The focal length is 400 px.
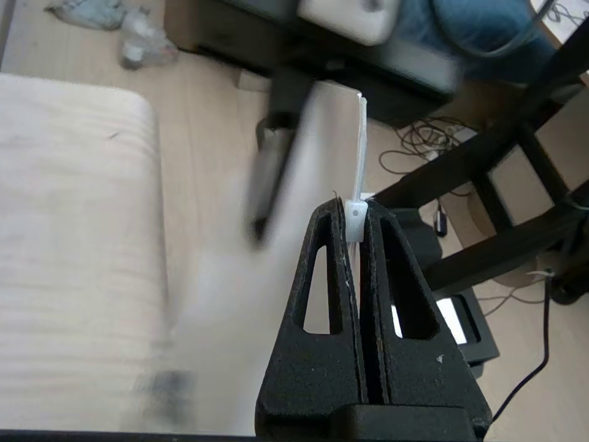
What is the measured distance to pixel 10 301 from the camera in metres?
0.278

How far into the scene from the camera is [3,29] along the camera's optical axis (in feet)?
4.442

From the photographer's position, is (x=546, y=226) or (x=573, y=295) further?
(x=573, y=295)

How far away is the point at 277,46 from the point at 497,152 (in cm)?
19.9

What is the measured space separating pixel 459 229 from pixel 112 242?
4.987ft

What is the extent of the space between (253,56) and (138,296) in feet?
0.687

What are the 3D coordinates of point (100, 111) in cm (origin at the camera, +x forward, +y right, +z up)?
(39.5, -18.5, 10.5)

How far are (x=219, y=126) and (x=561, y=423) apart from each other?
156.9 centimetres

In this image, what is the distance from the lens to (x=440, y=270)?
0.279 m

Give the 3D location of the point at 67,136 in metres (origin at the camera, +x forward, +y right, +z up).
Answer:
(0.367, -0.200, 0.075)

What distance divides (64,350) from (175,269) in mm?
874

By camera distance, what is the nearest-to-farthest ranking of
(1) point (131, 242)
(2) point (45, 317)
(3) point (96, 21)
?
(2) point (45, 317), (1) point (131, 242), (3) point (96, 21)

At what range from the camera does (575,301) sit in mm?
1587

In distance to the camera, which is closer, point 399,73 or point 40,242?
point 399,73

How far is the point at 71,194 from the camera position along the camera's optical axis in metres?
0.336

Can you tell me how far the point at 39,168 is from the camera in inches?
13.41

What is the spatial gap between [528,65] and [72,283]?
1.845 metres

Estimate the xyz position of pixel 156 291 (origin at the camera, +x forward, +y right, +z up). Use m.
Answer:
(0.321, -0.108, -0.056)

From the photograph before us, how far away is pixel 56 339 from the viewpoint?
0.272 metres

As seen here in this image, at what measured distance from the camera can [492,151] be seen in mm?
288

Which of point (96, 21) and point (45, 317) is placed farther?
point (96, 21)

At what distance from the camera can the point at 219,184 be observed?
1347 millimetres

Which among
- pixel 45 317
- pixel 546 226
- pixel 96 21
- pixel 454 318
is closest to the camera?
pixel 546 226
